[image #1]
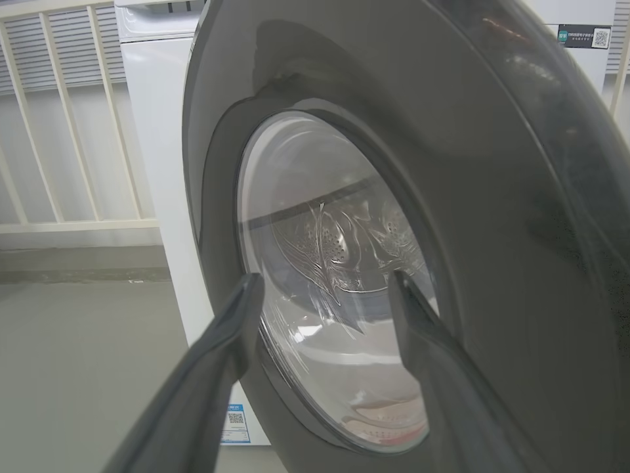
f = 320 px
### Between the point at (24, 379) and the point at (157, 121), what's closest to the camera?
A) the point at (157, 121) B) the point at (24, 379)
A)

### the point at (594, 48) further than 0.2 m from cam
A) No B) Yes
B)

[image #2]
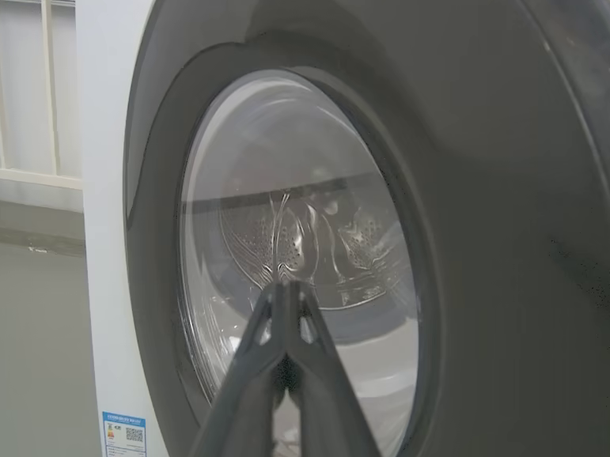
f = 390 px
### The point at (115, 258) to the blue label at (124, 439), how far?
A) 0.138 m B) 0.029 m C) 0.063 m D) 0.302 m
D)

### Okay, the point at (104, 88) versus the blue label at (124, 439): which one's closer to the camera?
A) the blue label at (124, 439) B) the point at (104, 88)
B)

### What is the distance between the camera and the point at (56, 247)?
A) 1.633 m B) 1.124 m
B)

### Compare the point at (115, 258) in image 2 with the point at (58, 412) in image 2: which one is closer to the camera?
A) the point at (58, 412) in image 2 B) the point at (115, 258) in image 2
B)

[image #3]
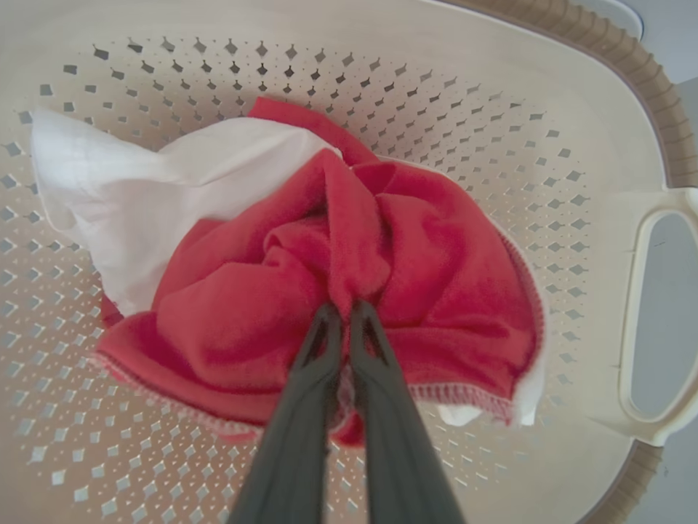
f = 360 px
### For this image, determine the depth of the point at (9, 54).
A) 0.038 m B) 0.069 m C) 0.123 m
C)

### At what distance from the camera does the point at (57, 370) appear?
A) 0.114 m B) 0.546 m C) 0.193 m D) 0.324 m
C)

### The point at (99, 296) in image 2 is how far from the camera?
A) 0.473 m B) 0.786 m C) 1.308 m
A)

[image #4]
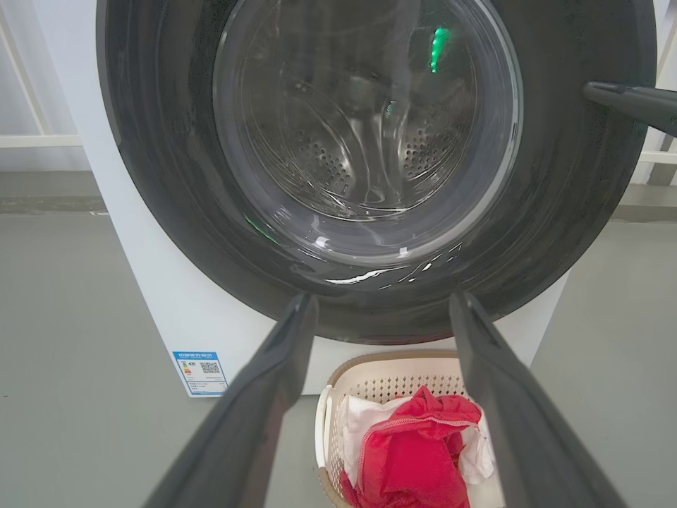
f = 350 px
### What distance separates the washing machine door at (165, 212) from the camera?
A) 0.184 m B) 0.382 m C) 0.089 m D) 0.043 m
B)

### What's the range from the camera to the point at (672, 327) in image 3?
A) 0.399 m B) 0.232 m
A)

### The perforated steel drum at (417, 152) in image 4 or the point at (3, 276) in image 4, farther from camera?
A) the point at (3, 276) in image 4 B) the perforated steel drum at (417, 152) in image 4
A)

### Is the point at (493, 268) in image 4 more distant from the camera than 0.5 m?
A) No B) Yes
A)

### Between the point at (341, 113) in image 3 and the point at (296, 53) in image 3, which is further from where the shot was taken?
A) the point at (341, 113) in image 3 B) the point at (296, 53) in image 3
A)

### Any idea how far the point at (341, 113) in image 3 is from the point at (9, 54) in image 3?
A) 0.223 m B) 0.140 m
B)

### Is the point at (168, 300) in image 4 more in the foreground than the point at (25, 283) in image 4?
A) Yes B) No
A)

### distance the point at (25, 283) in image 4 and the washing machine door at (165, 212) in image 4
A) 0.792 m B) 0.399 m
A)

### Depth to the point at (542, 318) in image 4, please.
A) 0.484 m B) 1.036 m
A)

